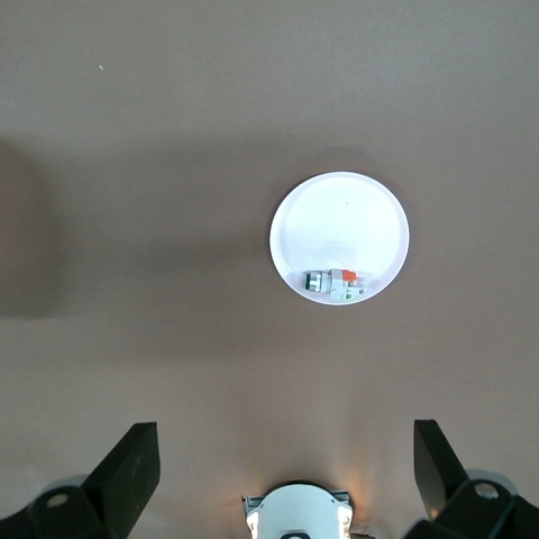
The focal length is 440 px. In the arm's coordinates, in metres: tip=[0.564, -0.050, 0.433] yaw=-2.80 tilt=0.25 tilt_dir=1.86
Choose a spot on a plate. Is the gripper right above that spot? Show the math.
Plate: pixel (340, 221)
Spot straight below the gripper: (305, 199)
Offset right in the picture ≈ 0.046 m
Offset up in the picture ≈ -0.031 m
Picture right, in the arm's axes = (cos(yaw), sin(yaw)) = (cos(-2.80), sin(-2.80)) = (-0.942, -0.335)
Picture up, in the arm's axes = (-sin(yaw), cos(yaw)) = (0.335, -0.942)
Move = offset right × picture right + offset up × picture up = 0.046 × (-0.942, -0.335) + (-0.031) × (0.335, -0.942) = (-0.054, 0.014) m
New position = tip + move = (0.564, -0.050) + (-0.054, 0.014) = (0.510, -0.036) m
Distance to move = √((-0.054)² + 0.014²) = 0.056 m
Lined up (within 0.02 m)? 0.056 ≥ 0.02, so no
